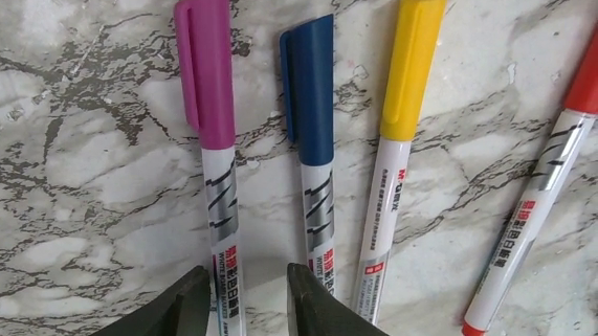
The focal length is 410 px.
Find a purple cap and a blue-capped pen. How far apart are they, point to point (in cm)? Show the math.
Purple cap: at (203, 13), depth ~ 10.3 cm
Blue-capped pen: at (306, 46), depth ~ 11.0 cm
Difference across the image ~ 2.7 cm
Depth difference = 11.0 - 10.3 = 0.7 cm
Total distance = sqrt(difference across the image**2 + depth difference**2) = sqrt(2.7**2 + 0.7**2) = 2.8 cm
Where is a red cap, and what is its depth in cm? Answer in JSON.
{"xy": [575, 96], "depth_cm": 13.4}
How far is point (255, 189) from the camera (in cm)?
13.9
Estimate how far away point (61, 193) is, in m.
0.13
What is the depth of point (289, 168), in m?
0.14
